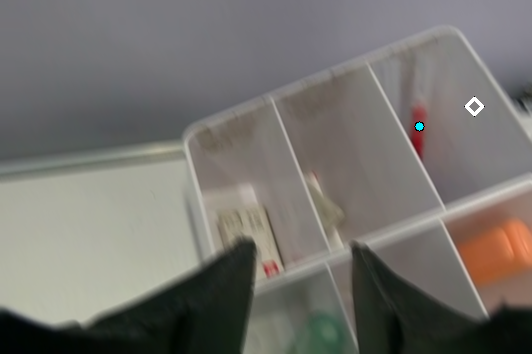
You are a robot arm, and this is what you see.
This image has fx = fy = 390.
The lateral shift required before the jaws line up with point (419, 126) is 0.066 m to the right.
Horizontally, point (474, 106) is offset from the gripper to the right.
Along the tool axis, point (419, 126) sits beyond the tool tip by 0.101 m.
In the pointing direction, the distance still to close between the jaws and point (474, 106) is 0.089 m.
